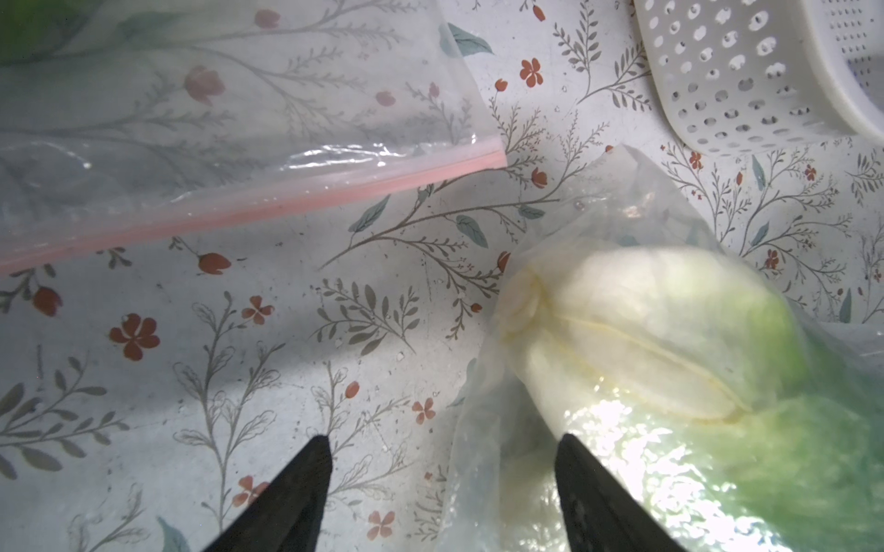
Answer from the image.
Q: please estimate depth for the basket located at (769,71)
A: 15.1 cm
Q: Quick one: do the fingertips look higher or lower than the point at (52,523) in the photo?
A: Higher
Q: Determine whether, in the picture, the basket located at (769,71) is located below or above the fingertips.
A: Above
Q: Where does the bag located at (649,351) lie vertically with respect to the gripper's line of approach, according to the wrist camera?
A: 2.3 cm up
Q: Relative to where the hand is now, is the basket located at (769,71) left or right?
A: Right
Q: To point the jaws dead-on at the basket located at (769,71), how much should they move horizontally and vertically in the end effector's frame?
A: 15.9 cm right, 10.3 cm up
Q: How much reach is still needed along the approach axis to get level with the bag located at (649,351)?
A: 1.6 cm
